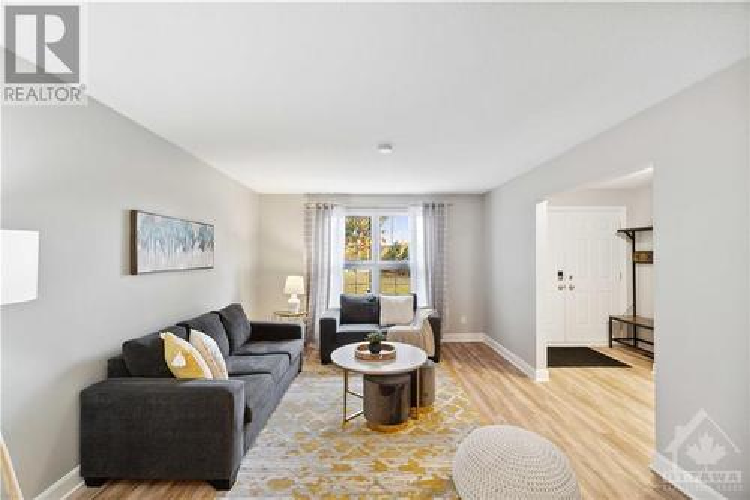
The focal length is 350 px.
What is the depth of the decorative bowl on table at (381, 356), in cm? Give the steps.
Endpoints: (355, 352), (396, 352)
Actual size ≈ 37.3 cm
Size in the image = 396 − 355 = 41 px
Distance = focal length × actual size ÷ size in the image = 350 × 37.3 ÷ 41 = 318.4 cm
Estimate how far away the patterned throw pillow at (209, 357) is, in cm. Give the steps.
Endpoints: (191, 328), (225, 379)
Actual size ≈ 47.0 cm
Size in the image = √((225 − 191)² + (379 − 328)²) = 61 px
Distance = focal length × actual size ÷ size in the image = 350 × 47.0 ÷ 61 = 269.7 cm
